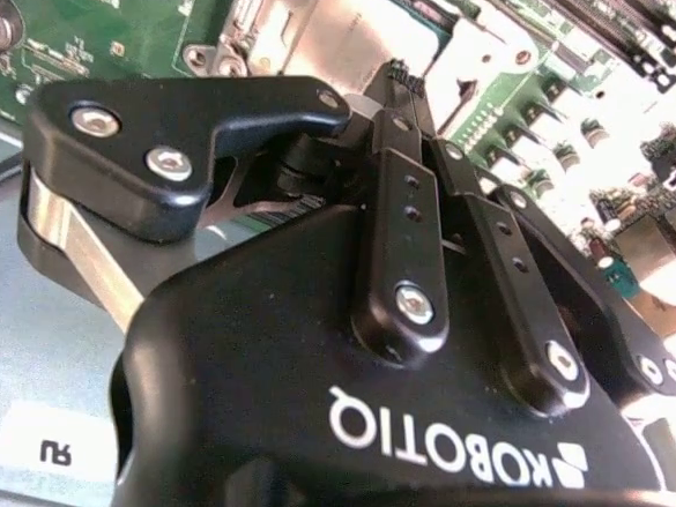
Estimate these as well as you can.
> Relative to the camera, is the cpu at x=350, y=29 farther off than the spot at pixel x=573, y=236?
No
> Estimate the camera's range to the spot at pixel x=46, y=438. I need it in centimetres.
12 centimetres
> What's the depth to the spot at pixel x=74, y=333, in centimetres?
14 centimetres
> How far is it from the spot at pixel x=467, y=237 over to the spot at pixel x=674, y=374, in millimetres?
48 millimetres
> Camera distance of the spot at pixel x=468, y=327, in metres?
0.07 metres
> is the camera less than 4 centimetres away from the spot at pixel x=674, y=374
No
